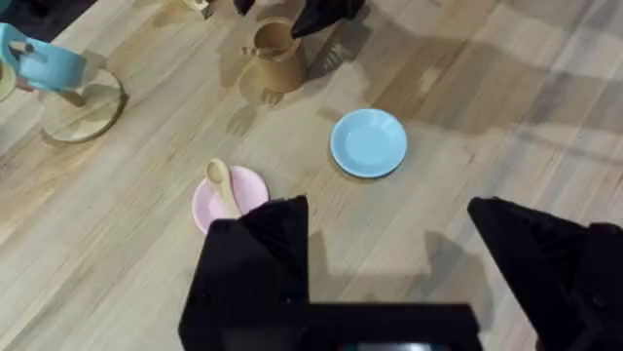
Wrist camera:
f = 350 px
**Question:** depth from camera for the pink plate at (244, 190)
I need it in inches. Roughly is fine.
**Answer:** 15

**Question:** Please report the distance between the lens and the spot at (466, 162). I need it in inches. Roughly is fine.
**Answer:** 14

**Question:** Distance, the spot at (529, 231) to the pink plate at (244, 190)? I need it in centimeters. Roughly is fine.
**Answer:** 28

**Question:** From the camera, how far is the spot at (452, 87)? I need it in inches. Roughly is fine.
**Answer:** 16

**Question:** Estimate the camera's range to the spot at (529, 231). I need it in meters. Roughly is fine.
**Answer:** 0.14

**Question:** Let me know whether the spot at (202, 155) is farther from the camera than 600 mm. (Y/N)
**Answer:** N

